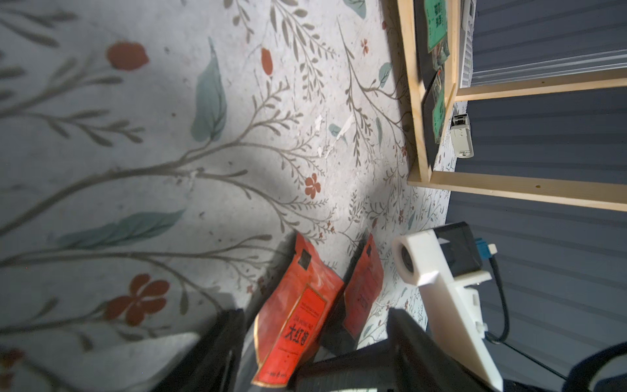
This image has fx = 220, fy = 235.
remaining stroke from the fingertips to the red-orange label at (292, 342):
1.4 centimeters
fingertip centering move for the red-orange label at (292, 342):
left by 1.2 centimeters, down by 3.8 centimeters
